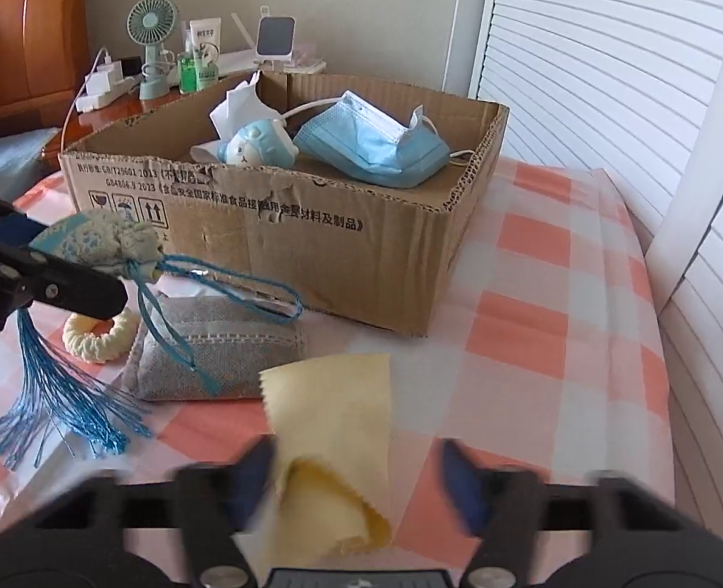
<question>Give me the range from the camera to pixel (644, 441). Answer in centimeters.</question>
<answer>around 19 cm</answer>
<question>Give me the range from the camera to pixel (324, 19). Answer in centimeters.</question>
<answer>around 89 cm</answer>
<question>Give me the range from the camera to pixel (709, 398). Answer in centimeters.</question>
<answer>around 27 cm</answer>
<question>Give me the range from the camera to pixel (8, 504). Answer in centimeters.</question>
<answer>around 14 cm</answer>
<question>Give me the range from the camera to pixel (64, 39). Answer in centimeters.</question>
<answer>around 66 cm</answer>
<question>Give me the range from the camera to pixel (83, 411). Answer in centimeters.</question>
<answer>around 18 cm</answer>
<question>Where along the depth axis is pixel (485, 202), counting from the camera, in centimeters?</question>
<answer>around 37 cm</answer>
